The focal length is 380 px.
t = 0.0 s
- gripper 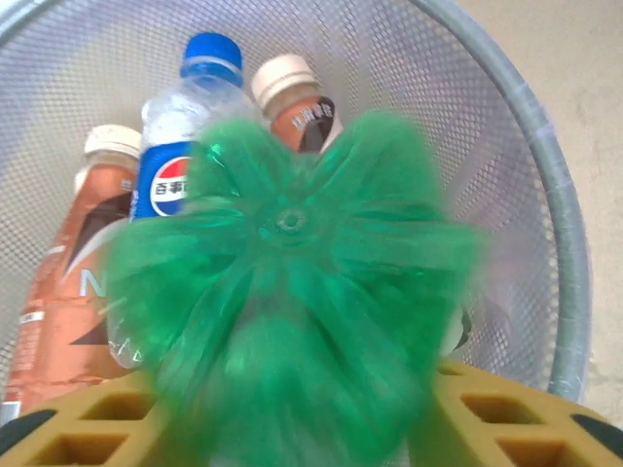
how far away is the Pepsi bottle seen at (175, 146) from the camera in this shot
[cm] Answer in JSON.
{"answer_cm": 15.5}
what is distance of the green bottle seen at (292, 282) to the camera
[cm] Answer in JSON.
{"answer_cm": 7.5}
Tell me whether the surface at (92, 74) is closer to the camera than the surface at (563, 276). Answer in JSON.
{"answer": false}
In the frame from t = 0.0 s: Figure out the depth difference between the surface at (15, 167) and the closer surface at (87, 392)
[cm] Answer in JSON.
{"answer_cm": 11.8}
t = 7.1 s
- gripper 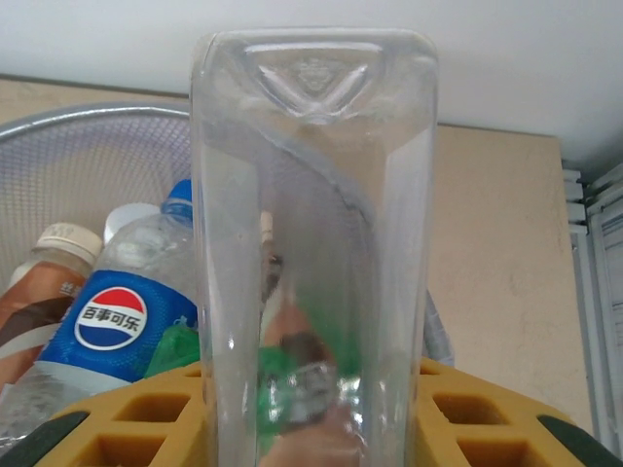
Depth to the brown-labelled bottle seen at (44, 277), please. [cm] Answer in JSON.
{"answer_cm": 19.2}
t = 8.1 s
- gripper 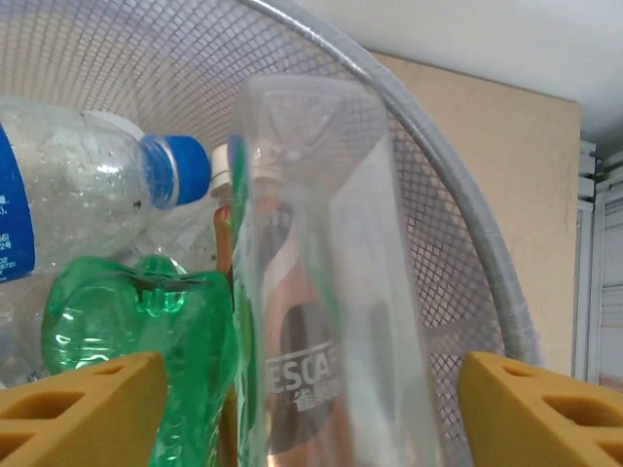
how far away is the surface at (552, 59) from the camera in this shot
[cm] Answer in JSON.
{"answer_cm": 41.3}
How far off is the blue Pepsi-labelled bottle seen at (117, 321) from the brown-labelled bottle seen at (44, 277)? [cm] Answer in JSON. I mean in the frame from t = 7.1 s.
{"answer_cm": 7.0}
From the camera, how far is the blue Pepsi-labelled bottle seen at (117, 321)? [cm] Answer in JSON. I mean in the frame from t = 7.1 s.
{"answer_cm": 15.3}
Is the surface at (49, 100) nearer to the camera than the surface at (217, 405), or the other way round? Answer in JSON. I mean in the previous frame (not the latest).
{"answer": "surface at (217, 405)"}
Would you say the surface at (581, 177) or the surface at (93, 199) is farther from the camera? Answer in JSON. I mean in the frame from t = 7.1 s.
{"answer": "surface at (581, 177)"}
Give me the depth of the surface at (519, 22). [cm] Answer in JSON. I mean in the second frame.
{"answer_cm": 36.8}
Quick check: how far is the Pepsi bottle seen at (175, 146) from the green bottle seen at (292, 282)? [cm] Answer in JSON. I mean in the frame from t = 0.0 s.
{"answer_cm": 10.4}
